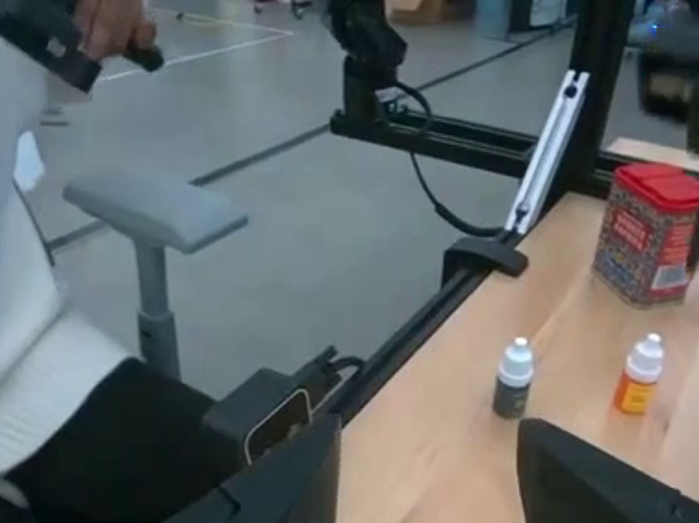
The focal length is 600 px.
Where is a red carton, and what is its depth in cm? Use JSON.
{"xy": [655, 199], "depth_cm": 38.5}
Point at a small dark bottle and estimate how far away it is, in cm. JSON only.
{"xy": [514, 371], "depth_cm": 31.7}
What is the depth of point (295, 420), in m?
0.277
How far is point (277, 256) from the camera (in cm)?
199.4
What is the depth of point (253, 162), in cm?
262.9
